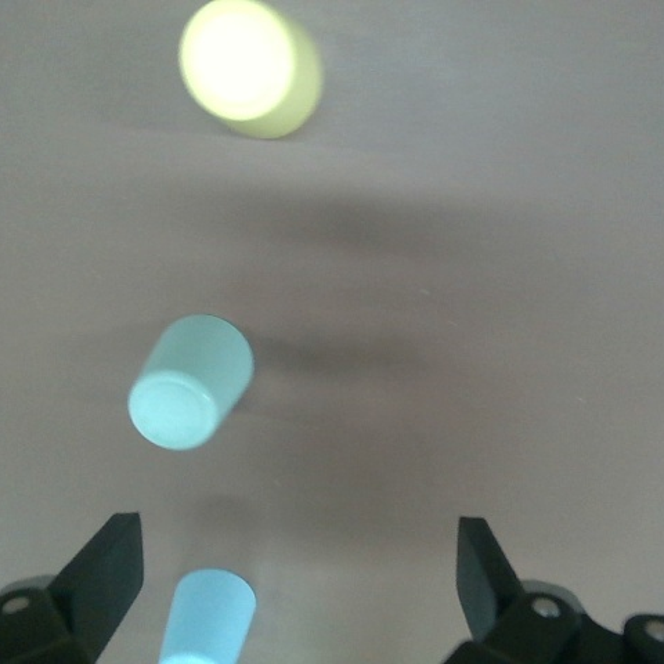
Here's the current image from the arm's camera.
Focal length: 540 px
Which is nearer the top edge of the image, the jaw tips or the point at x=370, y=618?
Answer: the jaw tips
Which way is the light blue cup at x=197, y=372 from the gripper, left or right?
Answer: left
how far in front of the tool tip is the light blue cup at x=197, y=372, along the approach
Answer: 6.8 in
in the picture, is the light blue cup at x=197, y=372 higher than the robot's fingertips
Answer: yes
